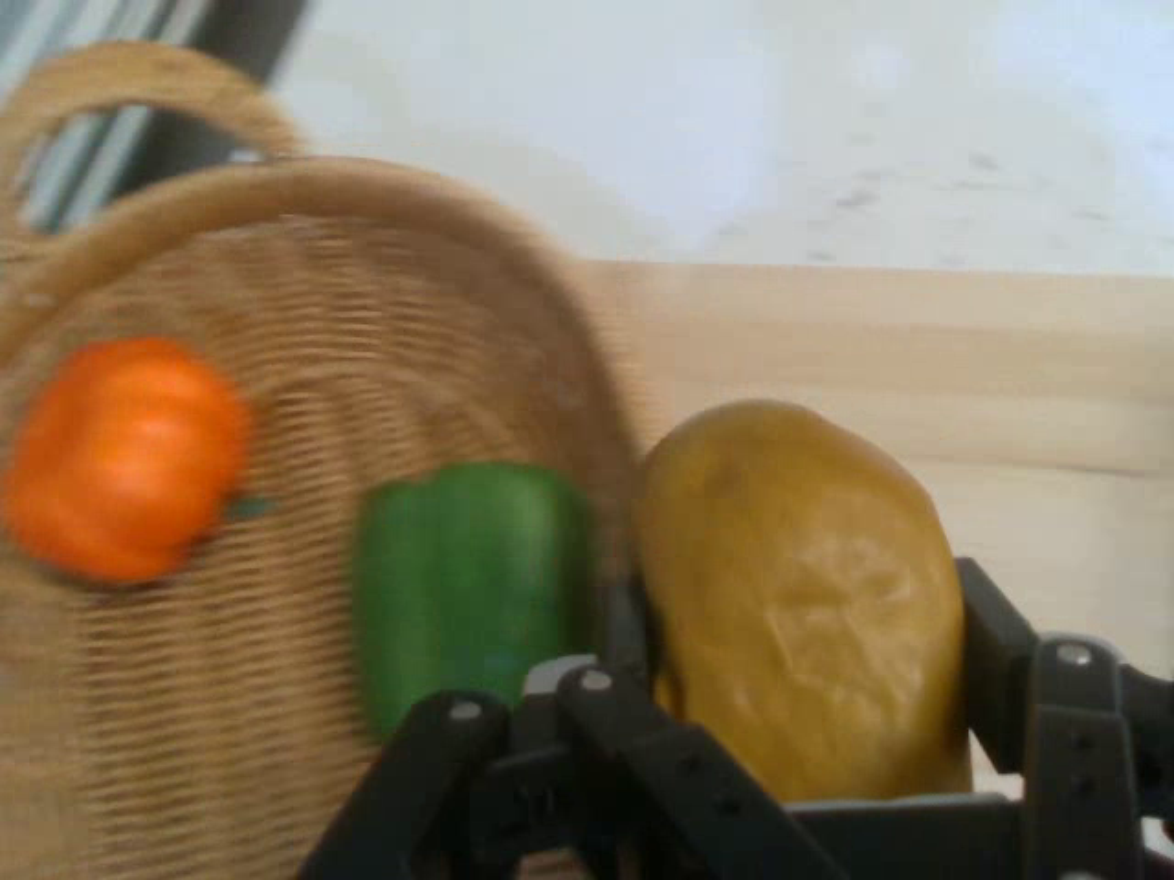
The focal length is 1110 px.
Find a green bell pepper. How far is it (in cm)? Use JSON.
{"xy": [472, 578], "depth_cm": 30.6}
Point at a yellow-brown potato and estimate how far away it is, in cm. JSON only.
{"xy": [802, 594], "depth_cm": 15.5}
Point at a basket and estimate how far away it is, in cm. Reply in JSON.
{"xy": [277, 772], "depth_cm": 35.4}
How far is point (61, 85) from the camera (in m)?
0.402
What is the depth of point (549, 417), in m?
0.361
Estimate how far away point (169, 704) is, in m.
0.368
